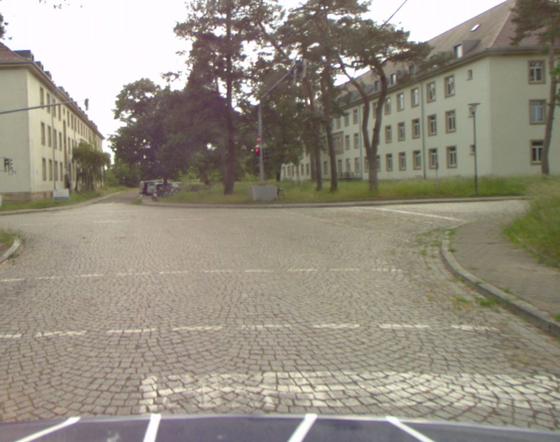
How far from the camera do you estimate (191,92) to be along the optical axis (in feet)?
102

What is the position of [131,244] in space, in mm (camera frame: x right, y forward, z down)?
(-3952, 11688, 651)

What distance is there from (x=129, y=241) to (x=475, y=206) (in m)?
17.6

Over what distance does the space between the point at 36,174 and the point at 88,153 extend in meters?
18.3

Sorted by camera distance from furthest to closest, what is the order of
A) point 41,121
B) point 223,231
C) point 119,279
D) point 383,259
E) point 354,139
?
point 354,139 > point 41,121 > point 223,231 > point 383,259 > point 119,279

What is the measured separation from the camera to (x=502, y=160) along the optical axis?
4629 cm

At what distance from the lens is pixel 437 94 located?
5251 cm

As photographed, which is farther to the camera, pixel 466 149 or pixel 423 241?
pixel 466 149

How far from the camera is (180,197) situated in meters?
33.5

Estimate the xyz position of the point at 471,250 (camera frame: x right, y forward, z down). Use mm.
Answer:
(3779, 11239, 575)

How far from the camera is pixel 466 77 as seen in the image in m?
48.4

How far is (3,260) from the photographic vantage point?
9047mm

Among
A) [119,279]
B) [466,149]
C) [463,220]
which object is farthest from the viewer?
[466,149]

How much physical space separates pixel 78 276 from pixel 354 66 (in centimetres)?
2344

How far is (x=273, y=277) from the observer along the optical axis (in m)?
8.02

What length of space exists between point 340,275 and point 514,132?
43019 millimetres

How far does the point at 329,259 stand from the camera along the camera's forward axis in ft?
32.6

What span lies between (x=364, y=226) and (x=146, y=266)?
9.37m

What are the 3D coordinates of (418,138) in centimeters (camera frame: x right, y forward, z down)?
(1433, 5655, -937)

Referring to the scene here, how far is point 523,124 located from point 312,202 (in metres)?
27.1

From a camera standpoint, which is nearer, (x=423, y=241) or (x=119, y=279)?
(x=119, y=279)

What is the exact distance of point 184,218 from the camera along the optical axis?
19.2 meters

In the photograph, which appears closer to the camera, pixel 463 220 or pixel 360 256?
pixel 360 256
